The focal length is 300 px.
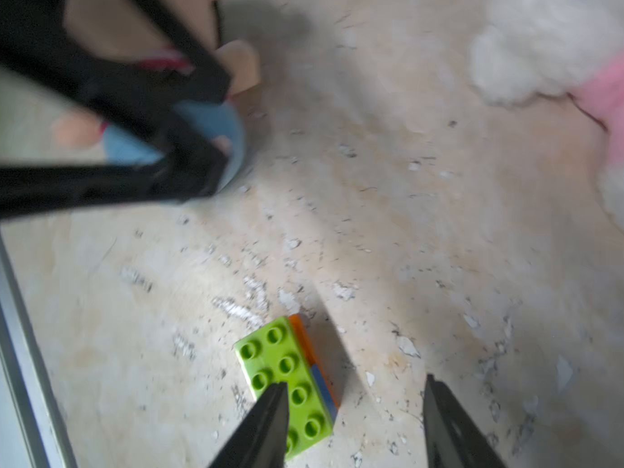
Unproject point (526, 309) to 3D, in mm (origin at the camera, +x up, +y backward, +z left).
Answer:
(-47, -188, -143)

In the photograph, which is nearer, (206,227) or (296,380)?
(296,380)

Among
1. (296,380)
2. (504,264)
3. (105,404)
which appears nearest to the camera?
(296,380)

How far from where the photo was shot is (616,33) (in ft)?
0.482

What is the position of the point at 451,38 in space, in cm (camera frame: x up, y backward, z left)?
(14.9, -23.4, -11.4)

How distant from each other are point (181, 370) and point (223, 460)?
0.174 meters

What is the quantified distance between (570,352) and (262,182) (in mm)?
237

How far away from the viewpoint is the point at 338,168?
0.754ft

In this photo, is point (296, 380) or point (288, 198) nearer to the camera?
point (296, 380)

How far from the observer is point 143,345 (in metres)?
0.232

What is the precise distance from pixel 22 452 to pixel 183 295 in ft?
0.454

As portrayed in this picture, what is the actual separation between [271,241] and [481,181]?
0.519ft

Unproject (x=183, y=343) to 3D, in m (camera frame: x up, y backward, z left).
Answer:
(-0.071, -0.226, 0.088)

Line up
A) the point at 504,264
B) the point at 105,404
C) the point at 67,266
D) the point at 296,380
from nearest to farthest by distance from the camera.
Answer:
the point at 296,380, the point at 504,264, the point at 105,404, the point at 67,266

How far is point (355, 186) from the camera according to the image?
0.225 meters

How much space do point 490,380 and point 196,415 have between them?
0.634 feet

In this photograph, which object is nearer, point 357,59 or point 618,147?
point 618,147

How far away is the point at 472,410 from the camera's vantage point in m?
0.184

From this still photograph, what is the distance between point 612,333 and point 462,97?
0.597 feet

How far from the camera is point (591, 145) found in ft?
0.650

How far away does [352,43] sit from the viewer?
0.815ft

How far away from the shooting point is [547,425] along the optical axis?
0.573 ft

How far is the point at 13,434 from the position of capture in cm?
23.6
